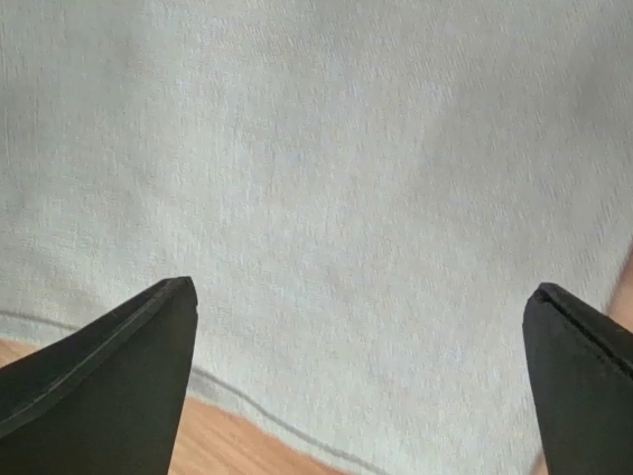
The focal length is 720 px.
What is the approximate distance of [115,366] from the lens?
4.23 inches

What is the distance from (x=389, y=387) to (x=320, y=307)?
1.43 inches

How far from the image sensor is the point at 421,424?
0.250 metres

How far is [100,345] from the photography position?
0.110m

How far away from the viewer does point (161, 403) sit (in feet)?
0.426

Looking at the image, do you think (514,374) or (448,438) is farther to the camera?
(448,438)

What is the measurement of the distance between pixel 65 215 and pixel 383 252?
13.8 cm

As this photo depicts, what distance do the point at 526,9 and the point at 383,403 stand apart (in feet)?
0.467

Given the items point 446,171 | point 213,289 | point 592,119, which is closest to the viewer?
point 592,119

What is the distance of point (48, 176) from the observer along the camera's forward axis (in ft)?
0.946

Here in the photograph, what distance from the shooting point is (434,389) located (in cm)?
24.2

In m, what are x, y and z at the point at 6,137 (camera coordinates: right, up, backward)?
(-0.122, 0.040, -0.291)

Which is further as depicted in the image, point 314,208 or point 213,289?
point 213,289

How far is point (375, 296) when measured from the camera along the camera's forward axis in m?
0.238

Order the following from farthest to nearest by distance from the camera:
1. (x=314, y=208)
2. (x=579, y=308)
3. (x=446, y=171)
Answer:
(x=314, y=208) > (x=446, y=171) > (x=579, y=308)

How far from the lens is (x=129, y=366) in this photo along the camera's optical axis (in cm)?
11.3

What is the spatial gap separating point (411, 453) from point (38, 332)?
0.179 m

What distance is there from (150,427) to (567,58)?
0.132 meters

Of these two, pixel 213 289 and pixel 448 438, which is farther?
pixel 213 289

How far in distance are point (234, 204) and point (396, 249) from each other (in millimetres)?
60

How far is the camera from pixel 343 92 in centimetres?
21.3

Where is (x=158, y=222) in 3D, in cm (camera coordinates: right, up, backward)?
(-5.8, 0.6, -27.0)

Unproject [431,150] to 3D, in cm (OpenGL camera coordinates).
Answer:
(3.4, 2.5, -20.7)
